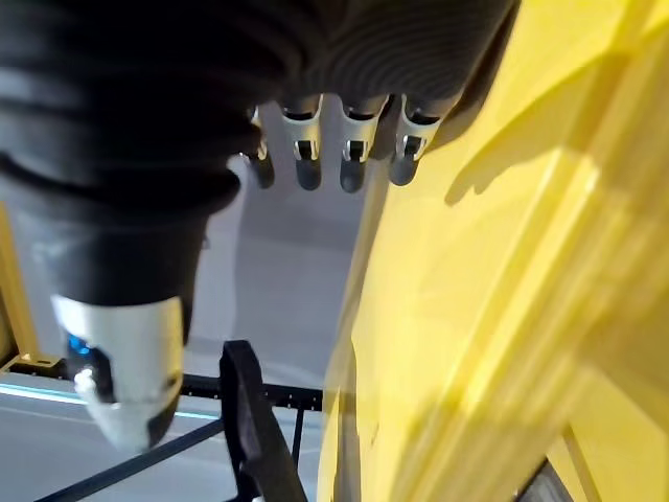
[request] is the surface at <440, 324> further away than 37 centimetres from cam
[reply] no
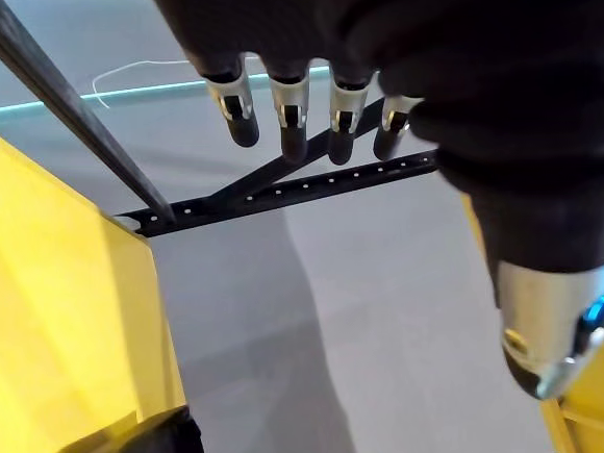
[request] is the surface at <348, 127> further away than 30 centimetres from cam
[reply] no
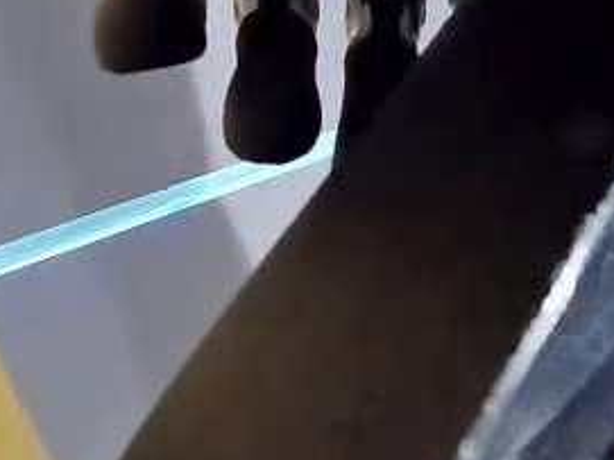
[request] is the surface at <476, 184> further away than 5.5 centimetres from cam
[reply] yes
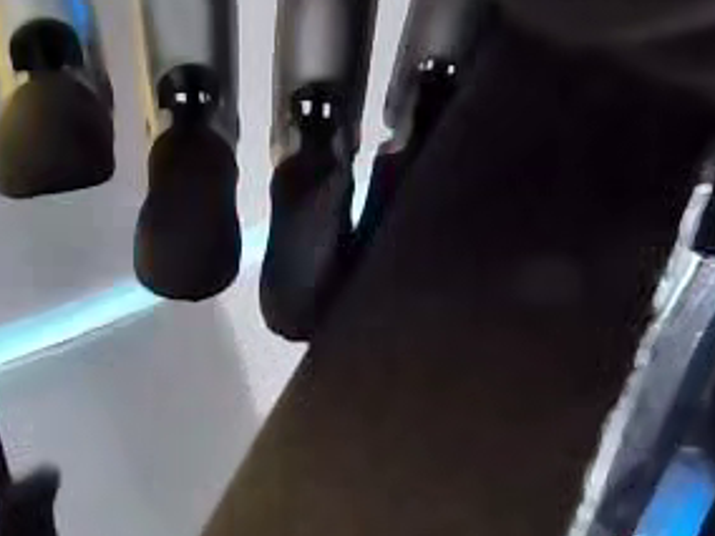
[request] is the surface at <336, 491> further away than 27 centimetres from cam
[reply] no
